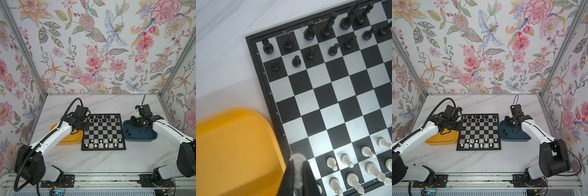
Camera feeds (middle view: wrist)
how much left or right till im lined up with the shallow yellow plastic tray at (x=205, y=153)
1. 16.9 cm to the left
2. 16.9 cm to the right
1

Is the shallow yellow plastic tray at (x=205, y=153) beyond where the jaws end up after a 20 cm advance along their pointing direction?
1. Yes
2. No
2

